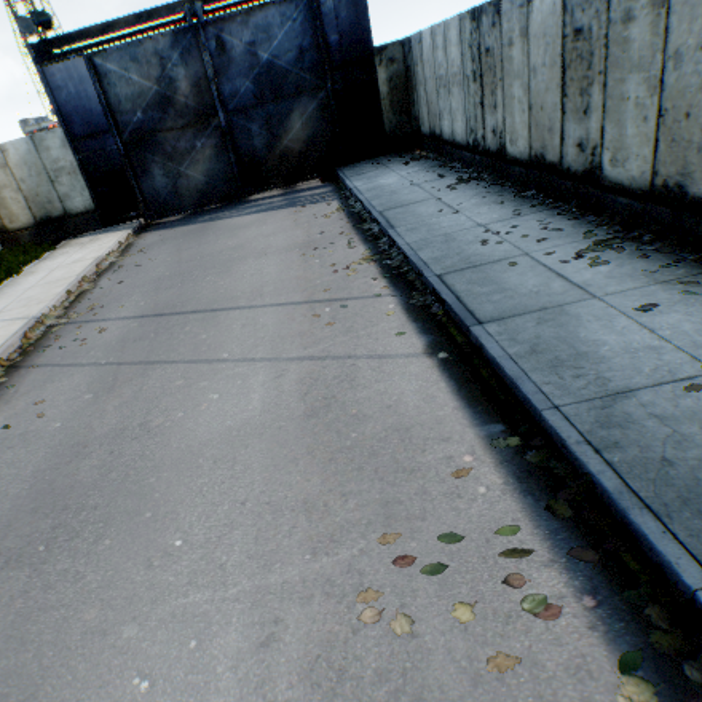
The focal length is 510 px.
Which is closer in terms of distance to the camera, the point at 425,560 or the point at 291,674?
the point at 291,674

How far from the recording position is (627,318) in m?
5.72

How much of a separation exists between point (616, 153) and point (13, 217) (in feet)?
65.1

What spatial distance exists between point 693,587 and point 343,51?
19047mm

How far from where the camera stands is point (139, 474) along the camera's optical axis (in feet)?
16.6

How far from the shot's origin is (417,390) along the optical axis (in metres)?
5.58

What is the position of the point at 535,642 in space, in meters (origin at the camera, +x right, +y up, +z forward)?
(1.06, -1.70, 2.99)

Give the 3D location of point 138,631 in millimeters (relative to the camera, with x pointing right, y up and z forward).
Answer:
(-1534, -2018, 3417)

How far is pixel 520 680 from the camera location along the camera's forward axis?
2.81 m

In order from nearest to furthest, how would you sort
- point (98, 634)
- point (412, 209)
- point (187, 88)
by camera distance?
point (98, 634) → point (412, 209) → point (187, 88)

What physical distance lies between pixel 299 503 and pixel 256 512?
39cm

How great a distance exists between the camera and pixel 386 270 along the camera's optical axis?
912 cm

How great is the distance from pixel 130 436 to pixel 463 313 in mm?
4330

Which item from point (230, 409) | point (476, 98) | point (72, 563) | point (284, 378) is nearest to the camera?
point (72, 563)

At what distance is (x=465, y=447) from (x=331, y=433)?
1.32 metres

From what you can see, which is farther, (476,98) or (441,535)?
(476,98)

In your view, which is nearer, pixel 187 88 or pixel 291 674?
pixel 291 674

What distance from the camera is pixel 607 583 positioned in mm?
3264

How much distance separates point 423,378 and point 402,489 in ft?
5.70

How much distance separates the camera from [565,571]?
11.1ft

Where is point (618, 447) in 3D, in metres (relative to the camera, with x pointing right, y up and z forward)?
(1.98, -0.74, 4.03)

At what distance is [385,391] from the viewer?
5658 millimetres

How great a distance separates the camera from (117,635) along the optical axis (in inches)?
134
